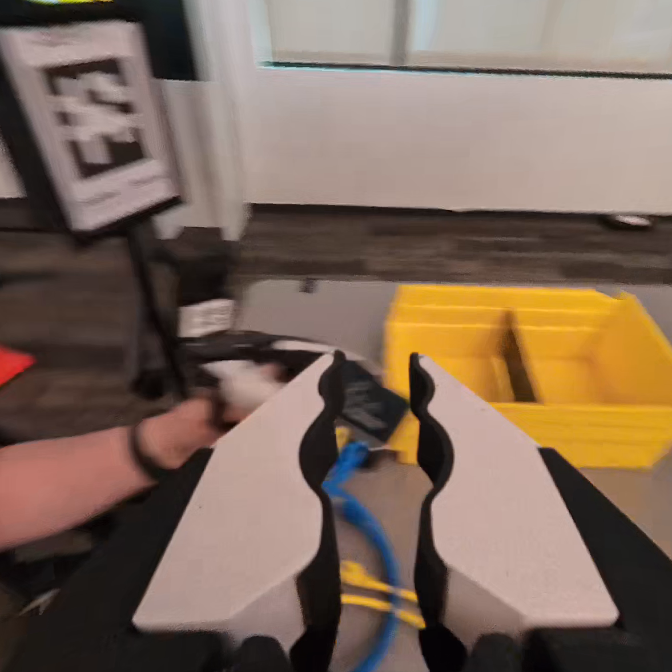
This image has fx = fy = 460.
The segment joining the switch @ 366,404 and the marker sign @ 91,125 has a length of 28 inches.
The switch @ 366,404 is at a depth of 12 inches.
Looking through the camera, the marker sign @ 91,125 is about 32 inches away.
The z-distance from the camera to the grey table @ 667,530 is 15 inches.
In terms of distance to the camera, between pixel 648,303 and pixel 603,25 the larger belongs to pixel 603,25.
Between pixel 350,586 and pixel 425,459, the one that comes first in depth is pixel 425,459.
Of pixel 511,516 and pixel 373,642, the one farther from the camera is pixel 373,642.
